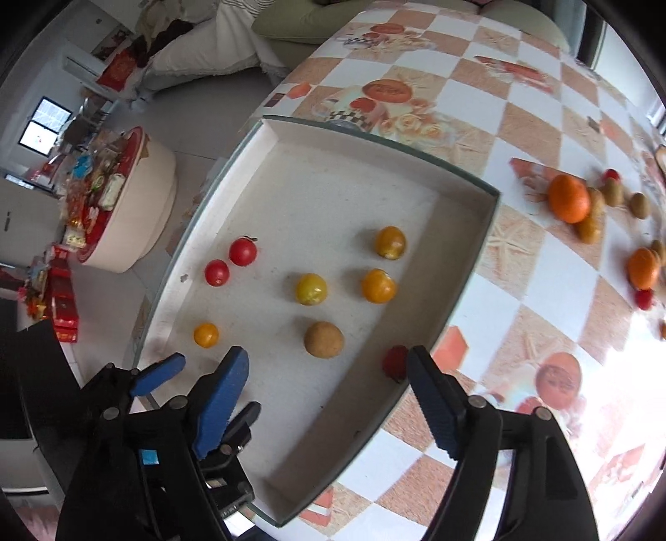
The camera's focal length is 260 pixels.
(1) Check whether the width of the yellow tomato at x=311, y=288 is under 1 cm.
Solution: No.
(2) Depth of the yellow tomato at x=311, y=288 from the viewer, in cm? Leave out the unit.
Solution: 16.5
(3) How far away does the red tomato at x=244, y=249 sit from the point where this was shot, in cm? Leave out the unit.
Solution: 18.7
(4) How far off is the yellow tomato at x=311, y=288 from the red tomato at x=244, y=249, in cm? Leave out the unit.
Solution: 6.4
